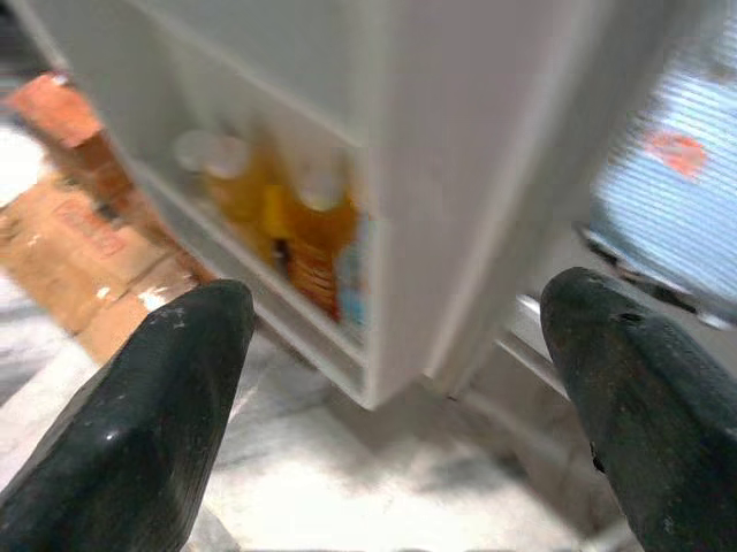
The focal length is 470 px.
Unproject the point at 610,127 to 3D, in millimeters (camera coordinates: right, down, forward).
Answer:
(94, -59, 182)

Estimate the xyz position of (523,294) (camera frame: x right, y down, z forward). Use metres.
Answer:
(0.096, 0.012, 0.296)

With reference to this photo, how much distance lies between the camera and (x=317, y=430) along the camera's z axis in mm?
718

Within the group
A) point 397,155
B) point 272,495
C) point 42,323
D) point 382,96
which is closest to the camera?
point 382,96

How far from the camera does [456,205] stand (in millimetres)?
211

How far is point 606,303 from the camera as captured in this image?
80mm

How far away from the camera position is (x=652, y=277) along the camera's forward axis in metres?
0.367

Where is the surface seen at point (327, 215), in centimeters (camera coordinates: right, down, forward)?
(-3.3, -4.6, 35.3)

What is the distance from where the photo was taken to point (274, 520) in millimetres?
657

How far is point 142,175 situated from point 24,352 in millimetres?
537

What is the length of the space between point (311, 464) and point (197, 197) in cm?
43.7

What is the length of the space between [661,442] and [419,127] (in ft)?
0.392

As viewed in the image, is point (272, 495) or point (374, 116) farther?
point (272, 495)

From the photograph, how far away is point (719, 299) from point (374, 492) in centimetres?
50.9

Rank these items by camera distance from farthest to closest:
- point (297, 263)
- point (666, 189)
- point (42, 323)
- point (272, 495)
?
point (42, 323) > point (272, 495) > point (297, 263) > point (666, 189)

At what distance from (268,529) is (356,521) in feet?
0.404

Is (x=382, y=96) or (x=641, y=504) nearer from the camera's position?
(x=641, y=504)

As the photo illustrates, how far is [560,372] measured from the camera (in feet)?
0.306

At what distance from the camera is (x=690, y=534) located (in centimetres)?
6.0

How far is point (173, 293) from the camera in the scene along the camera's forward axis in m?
0.836

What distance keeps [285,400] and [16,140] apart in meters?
0.881

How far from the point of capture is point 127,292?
0.840 meters

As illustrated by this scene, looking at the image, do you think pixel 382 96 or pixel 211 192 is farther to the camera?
pixel 211 192
